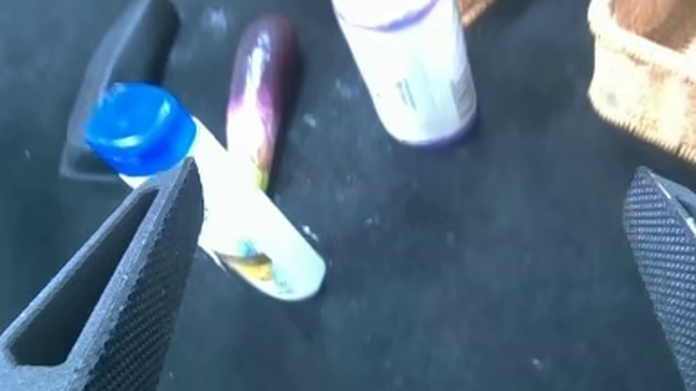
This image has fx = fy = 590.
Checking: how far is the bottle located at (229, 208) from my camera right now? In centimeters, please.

28.2 cm.

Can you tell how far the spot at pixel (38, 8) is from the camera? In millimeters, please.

659 mm.

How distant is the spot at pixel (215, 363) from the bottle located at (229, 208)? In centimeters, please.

12.6 cm.

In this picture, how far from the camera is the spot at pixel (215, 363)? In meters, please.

0.359 m.

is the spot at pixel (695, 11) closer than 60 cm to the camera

Yep.

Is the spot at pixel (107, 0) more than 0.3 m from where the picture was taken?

Yep.

